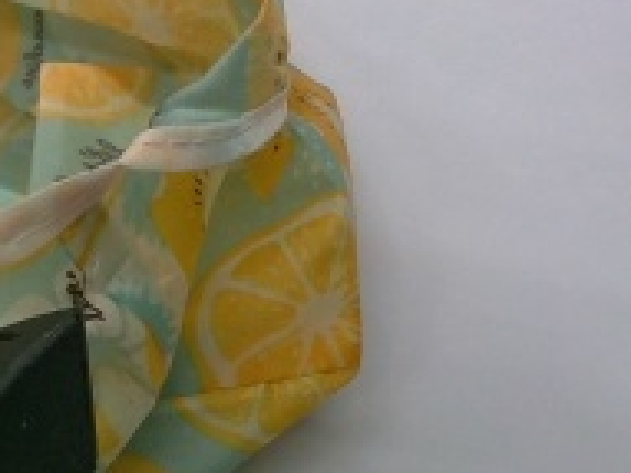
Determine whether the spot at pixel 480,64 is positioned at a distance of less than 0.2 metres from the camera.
No.

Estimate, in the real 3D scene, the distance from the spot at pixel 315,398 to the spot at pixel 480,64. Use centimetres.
16.0 centimetres.

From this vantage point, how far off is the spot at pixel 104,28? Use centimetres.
17.4 centimetres.

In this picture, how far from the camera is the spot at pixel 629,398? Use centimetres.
18.1 centimetres.

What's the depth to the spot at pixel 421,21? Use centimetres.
27.3 centimetres.

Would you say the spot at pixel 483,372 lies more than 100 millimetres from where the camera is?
Yes.

